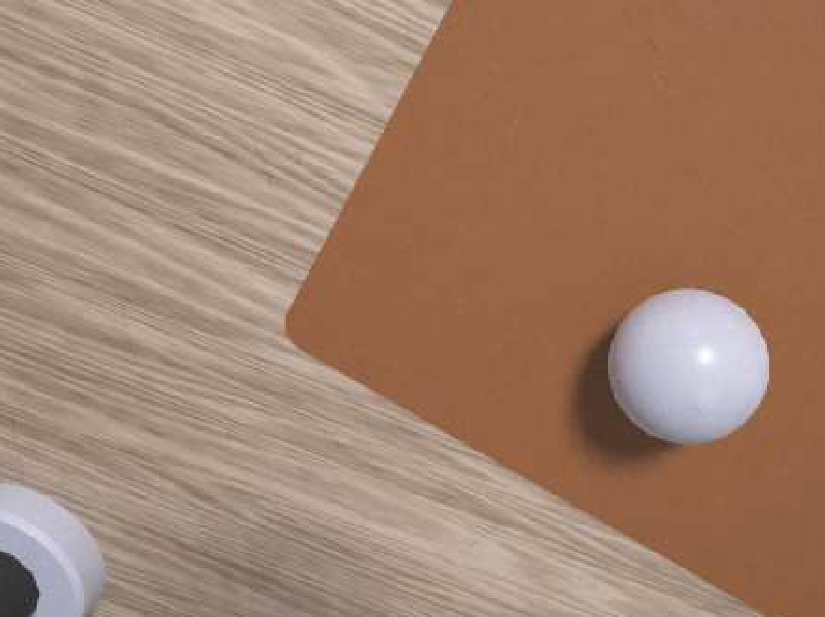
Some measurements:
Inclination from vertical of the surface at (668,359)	54 deg
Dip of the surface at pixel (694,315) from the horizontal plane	64 deg
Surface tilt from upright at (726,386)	69 deg
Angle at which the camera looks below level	67 deg
